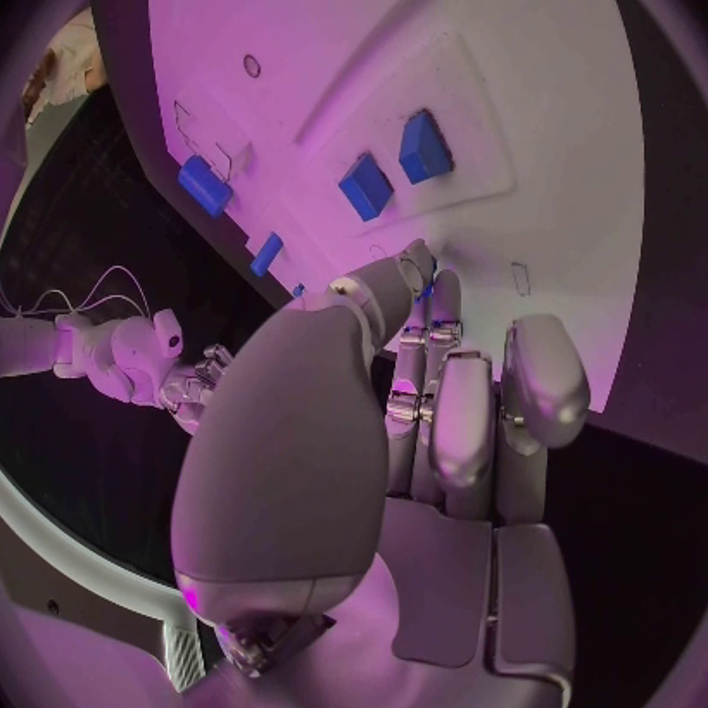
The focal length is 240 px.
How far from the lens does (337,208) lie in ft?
0.490

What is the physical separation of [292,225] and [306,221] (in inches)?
0.77

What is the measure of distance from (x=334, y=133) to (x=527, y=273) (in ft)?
0.392

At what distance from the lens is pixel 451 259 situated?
0.129 metres

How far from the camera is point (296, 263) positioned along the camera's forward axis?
0.258 metres

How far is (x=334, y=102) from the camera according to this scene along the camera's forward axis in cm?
9.1

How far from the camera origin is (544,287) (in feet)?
0.319

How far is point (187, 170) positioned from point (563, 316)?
0.343 metres

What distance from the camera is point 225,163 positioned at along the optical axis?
0.486 ft

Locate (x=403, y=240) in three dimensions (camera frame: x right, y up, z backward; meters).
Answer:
(0.031, 0.059, -0.143)

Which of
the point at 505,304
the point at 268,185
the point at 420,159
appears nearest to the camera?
the point at 420,159

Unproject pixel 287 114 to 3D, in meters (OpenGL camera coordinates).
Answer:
(-0.038, 0.106, -0.102)

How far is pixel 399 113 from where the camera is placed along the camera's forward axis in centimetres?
7.5

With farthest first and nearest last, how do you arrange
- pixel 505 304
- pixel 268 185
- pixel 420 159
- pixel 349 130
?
pixel 268 185, pixel 505 304, pixel 349 130, pixel 420 159

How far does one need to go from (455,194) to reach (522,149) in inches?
1.36

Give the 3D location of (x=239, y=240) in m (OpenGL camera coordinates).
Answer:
(-0.206, 0.162, -0.373)

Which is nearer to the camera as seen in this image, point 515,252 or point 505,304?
point 515,252

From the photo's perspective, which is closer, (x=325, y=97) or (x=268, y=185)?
(x=325, y=97)

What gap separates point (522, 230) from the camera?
0.086m

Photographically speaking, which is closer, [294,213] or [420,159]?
[420,159]

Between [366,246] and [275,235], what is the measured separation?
0.107 m

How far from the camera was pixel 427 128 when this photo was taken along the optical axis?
70 millimetres

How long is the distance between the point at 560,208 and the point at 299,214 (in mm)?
188
